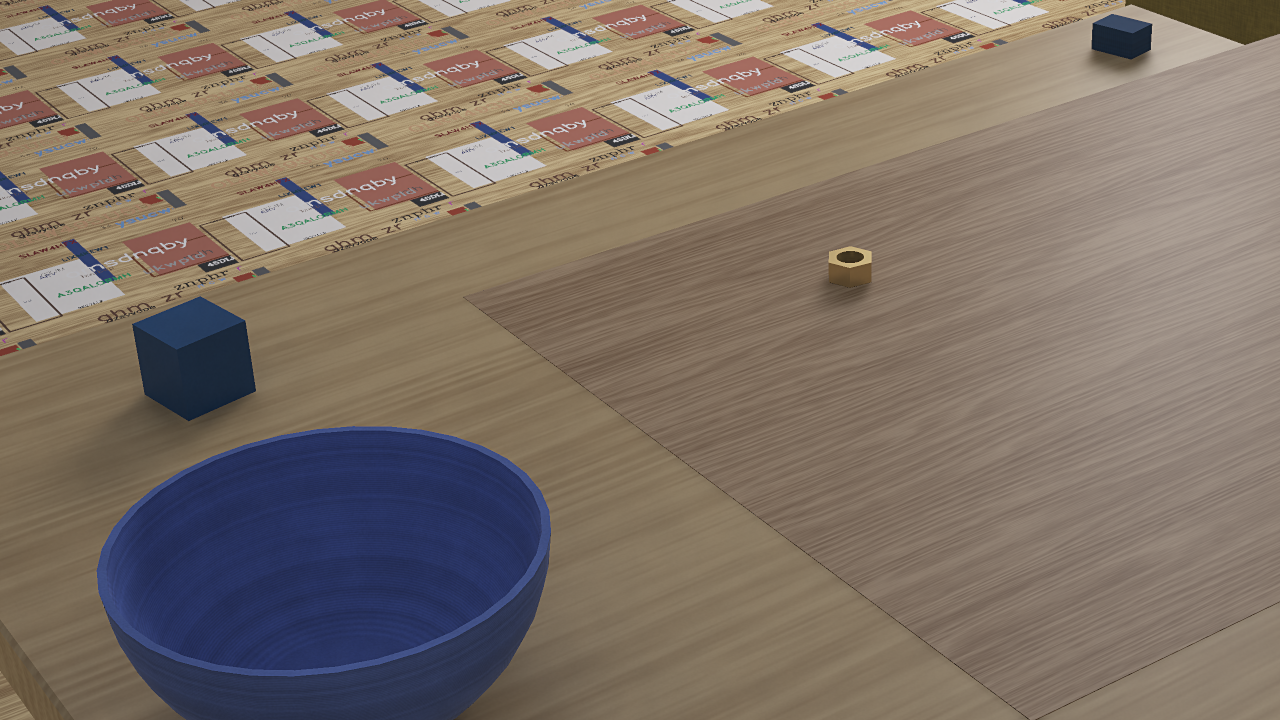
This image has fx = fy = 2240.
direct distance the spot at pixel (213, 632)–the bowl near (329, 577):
47 mm
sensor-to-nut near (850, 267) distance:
1001 mm
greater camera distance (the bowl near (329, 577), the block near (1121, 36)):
The block
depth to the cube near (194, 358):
921 mm
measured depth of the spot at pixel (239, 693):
671 mm
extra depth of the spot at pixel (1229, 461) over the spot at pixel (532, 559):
114 mm
